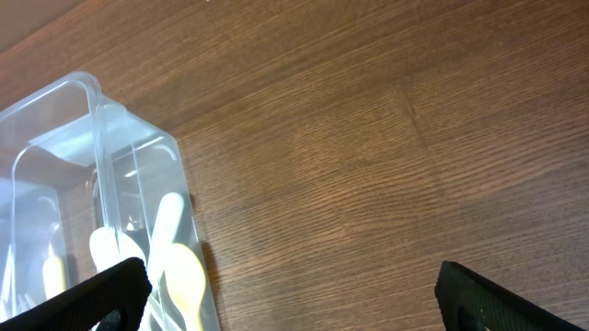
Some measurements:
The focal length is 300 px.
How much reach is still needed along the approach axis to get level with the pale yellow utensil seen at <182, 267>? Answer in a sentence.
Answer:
To be level with the pale yellow utensil seen at <182, 267>, the gripper must still advance 10.8 cm.
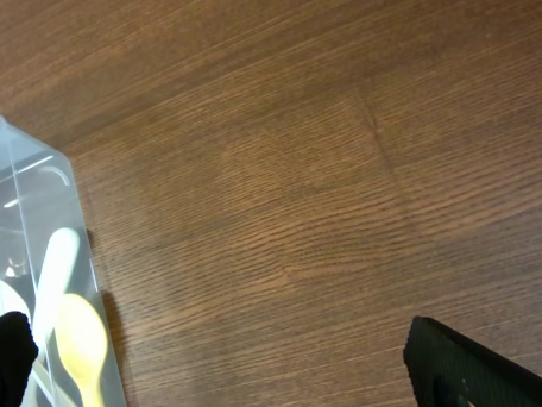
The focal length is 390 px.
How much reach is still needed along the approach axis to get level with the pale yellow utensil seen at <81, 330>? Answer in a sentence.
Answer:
To be level with the pale yellow utensil seen at <81, 330>, the gripper must still advance 10.6 cm.
